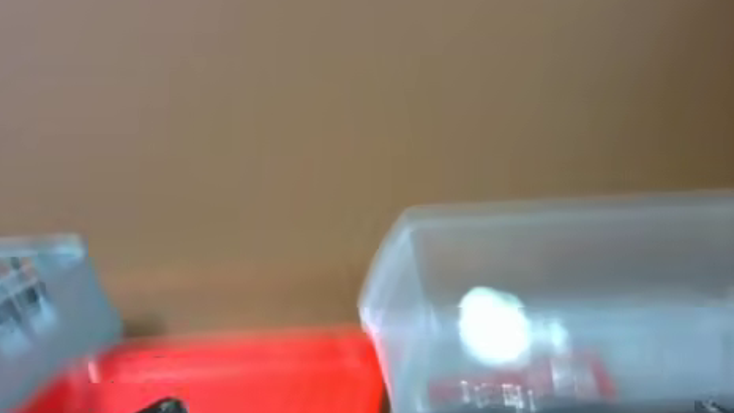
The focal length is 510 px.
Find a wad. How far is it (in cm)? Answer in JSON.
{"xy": [493, 325], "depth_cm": 41.4}
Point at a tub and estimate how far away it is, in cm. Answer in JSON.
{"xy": [632, 271], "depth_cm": 45.9}
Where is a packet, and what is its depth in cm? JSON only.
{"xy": [537, 383], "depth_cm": 36.4}
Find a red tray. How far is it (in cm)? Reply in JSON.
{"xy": [239, 396], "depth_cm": 42.1}
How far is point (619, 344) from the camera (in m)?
0.423
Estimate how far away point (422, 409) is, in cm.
34.7
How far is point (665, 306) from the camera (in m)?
0.462
